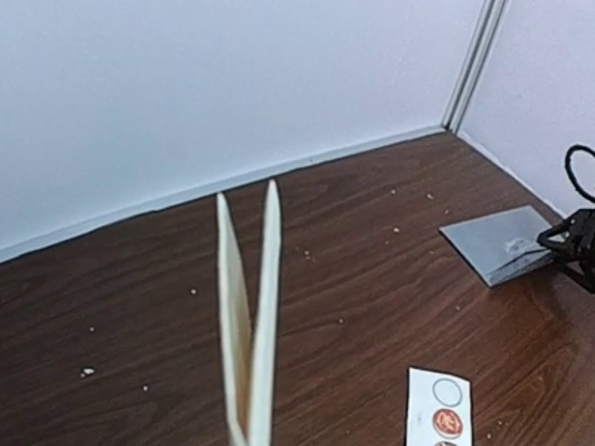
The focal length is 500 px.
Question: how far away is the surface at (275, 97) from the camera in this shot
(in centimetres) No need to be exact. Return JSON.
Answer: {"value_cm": 64}

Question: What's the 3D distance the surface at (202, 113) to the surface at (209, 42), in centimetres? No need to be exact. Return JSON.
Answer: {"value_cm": 9}

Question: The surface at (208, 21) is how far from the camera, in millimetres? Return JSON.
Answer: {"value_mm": 512}

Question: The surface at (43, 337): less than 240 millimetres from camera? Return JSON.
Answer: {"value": false}

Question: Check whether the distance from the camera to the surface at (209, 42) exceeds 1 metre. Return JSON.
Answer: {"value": false}

